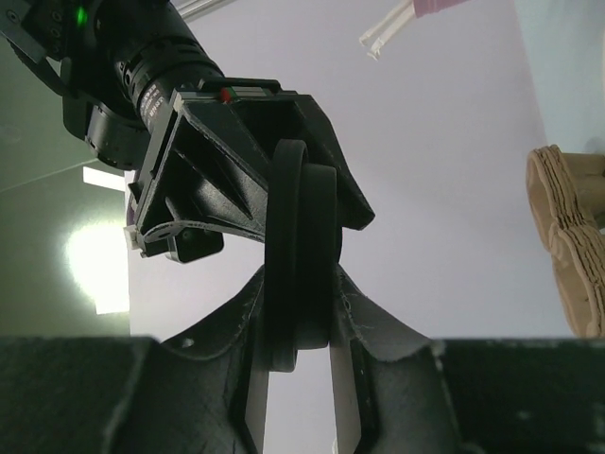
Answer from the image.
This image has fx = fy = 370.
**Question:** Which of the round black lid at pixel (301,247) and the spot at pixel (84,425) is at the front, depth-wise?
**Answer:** The spot at pixel (84,425).

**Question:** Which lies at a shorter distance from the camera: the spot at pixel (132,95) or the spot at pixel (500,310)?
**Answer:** The spot at pixel (132,95).

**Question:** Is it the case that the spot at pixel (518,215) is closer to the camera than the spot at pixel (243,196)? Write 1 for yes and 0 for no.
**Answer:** 0

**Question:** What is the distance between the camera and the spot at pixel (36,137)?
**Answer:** 1.960 metres.

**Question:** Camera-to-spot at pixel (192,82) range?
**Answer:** 0.199 metres.

